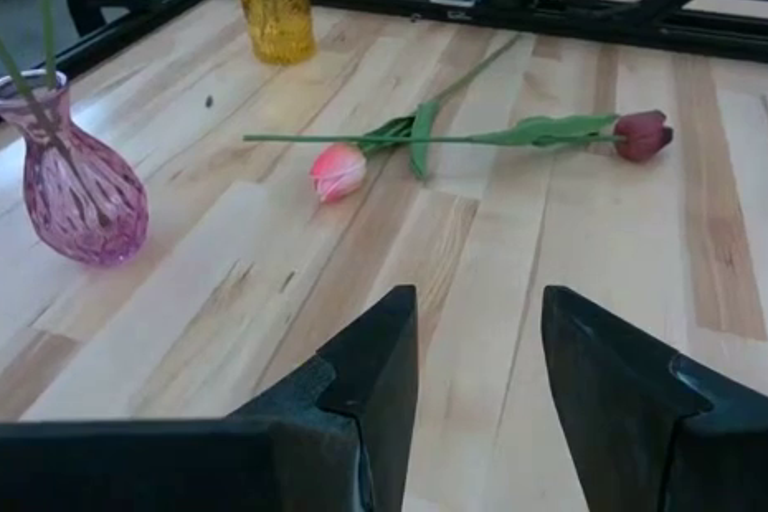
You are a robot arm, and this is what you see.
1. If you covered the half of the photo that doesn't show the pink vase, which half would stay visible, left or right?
left
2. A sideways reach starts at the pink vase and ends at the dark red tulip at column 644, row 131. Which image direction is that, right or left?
right
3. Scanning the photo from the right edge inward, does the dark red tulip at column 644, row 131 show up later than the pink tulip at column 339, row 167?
no
